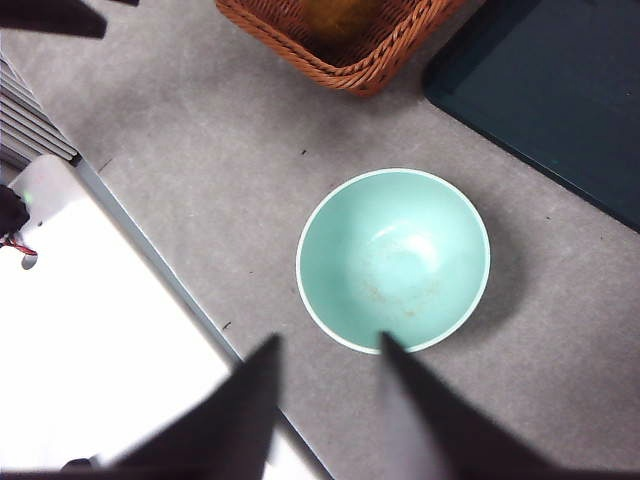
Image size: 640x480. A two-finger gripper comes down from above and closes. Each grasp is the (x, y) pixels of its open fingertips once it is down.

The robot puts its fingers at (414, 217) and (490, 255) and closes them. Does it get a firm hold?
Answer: No

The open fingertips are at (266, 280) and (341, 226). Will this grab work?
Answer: No

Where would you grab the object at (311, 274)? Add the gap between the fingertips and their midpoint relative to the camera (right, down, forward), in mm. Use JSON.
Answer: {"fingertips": [[413, 255], [488, 214]], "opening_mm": 56, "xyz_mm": [82, -2, 300]}

